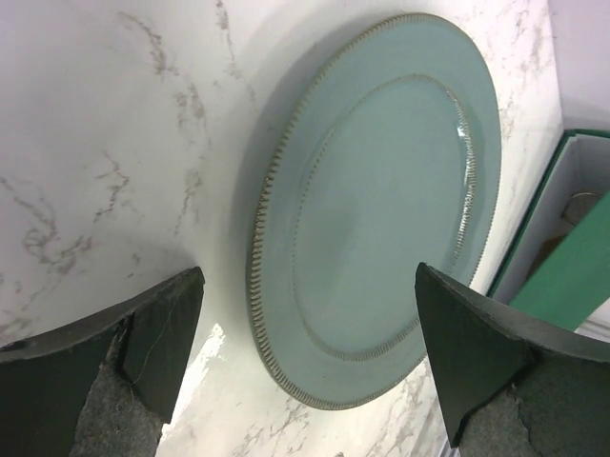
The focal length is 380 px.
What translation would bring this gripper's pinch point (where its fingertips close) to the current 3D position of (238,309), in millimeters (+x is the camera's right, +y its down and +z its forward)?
(-31, 18, 22)

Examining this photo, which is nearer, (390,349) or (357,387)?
(357,387)

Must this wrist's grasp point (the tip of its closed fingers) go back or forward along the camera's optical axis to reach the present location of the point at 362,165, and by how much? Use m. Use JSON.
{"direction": "forward", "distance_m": 0.047}

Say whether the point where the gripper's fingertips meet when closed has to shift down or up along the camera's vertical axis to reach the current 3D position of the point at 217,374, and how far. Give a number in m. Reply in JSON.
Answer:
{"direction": "down", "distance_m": 0.049}

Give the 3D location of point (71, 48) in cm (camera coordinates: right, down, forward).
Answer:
(-6.9, -5.2, 10.6)

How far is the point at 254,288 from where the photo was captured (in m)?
0.15

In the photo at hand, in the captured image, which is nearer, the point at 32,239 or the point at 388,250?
the point at 32,239

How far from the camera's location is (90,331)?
85 millimetres

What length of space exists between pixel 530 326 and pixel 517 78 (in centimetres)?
28.6

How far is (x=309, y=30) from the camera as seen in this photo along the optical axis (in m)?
0.16

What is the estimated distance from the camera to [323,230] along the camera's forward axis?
188 millimetres

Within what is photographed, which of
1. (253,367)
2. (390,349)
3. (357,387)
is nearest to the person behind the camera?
(253,367)

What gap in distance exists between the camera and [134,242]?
0.13 metres

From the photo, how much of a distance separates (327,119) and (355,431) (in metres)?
0.23

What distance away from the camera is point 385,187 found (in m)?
0.22

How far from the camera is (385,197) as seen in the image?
0.22m

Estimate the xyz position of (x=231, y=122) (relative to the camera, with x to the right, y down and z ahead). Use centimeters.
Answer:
(-3.1, -4.2, 14.5)

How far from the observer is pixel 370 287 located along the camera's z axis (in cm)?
23.1

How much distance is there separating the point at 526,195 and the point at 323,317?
0.30 m

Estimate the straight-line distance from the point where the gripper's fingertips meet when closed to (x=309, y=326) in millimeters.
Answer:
50

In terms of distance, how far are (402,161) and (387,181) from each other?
0.02 meters

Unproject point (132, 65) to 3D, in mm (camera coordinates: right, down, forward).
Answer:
(-57, -52, 117)

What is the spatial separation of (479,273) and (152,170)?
1.050 feet

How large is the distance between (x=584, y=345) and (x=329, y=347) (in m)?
0.15

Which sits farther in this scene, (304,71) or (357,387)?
(357,387)

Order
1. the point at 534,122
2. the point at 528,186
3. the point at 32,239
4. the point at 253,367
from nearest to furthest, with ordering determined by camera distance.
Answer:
the point at 32,239 < the point at 253,367 < the point at 534,122 < the point at 528,186

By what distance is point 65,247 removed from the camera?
0.387 ft
